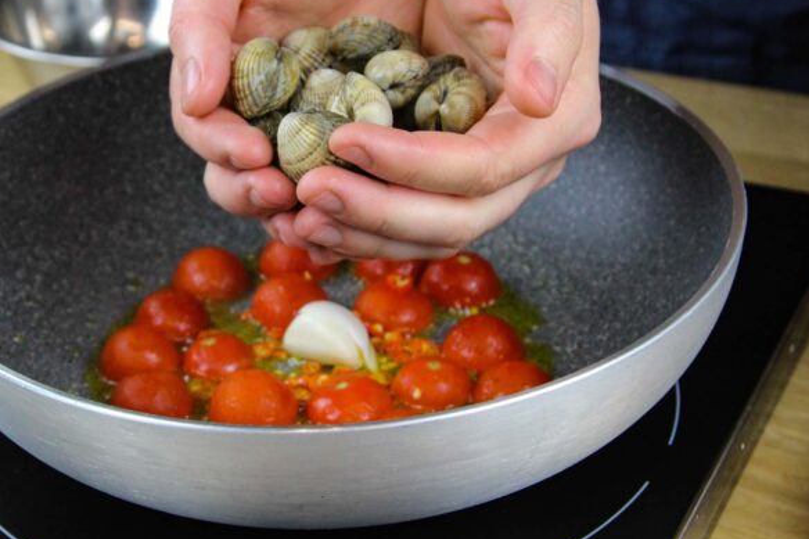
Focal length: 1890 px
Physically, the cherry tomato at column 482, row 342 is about 2.7 cm in length.
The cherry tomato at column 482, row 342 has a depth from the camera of 65.2 cm.
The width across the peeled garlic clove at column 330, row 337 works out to 2.1 cm.
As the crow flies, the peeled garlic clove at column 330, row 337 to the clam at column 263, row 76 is 9.2 cm.
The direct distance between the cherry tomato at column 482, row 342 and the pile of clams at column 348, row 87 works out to 10.0 cm.
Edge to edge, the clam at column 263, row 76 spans 2.3 cm.
